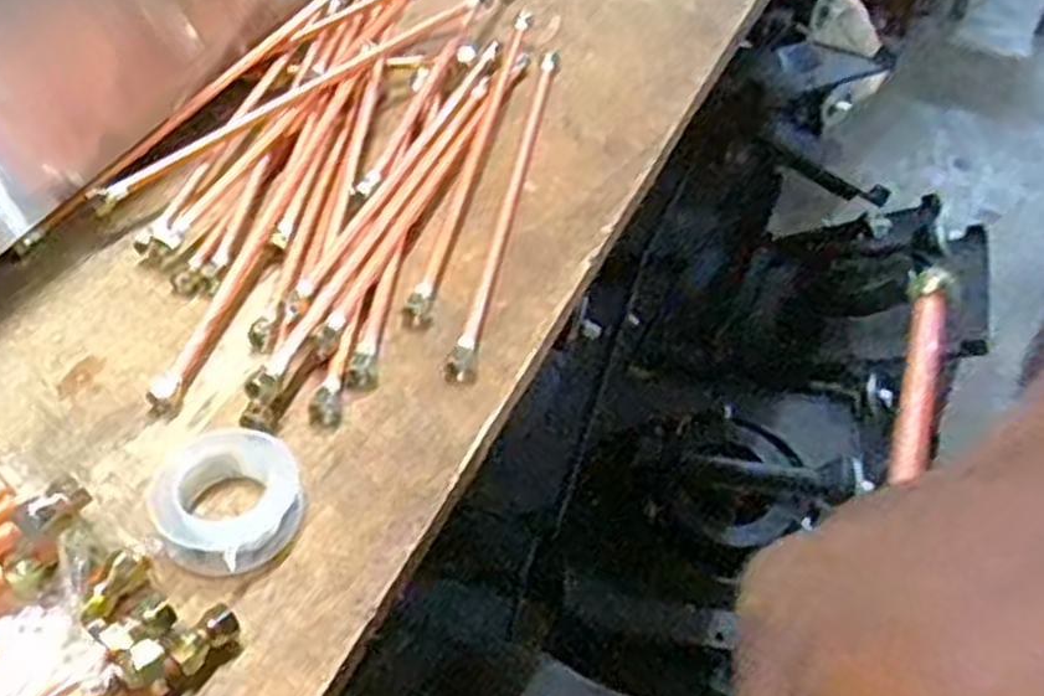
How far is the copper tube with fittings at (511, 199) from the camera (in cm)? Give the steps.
Edges: (545, 53), (457, 383)
Actual size: about 20.0 cm
Size in the image = sqrt((545 - 457)^2 + (383 - 53)^2) = 342 px
Focal length: about 960 px
Distance = focal length * actual size / size in the image = 960 * 20.0 / 342 = 56.1 cm
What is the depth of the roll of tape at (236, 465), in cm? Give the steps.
Edges: (146, 502), (306, 502)
Actual size: about 6.8 cm
Size in the image = 306 - 146 = 160 px
Distance = focal length * actual size / size in the image = 960 * 6.8 / 160 = 40.8 cm
